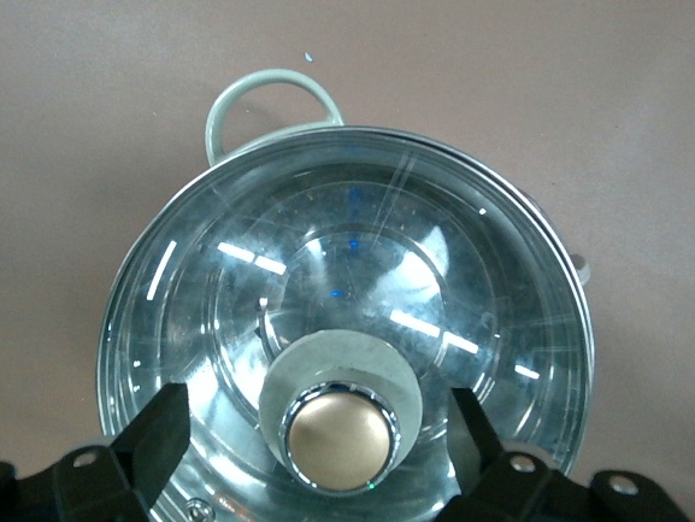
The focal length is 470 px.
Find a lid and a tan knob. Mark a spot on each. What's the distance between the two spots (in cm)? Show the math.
Lid: pixel (372, 232), depth ≈ 33.0 cm
Tan knob: pixel (340, 434), depth ≈ 17.3 cm
Offset in the image plane ≈ 8.0 cm
Depth offset = 33.0 - 17.3 = 15.7 cm
Straight-line distance = √(offset in the image plane² + depth offset²) = √(8.0² + 15.7²) = 17.6 cm
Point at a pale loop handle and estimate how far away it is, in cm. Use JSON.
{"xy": [260, 78], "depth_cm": 27.1}
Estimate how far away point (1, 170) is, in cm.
35.9
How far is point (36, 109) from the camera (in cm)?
35.4
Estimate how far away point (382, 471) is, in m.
0.176
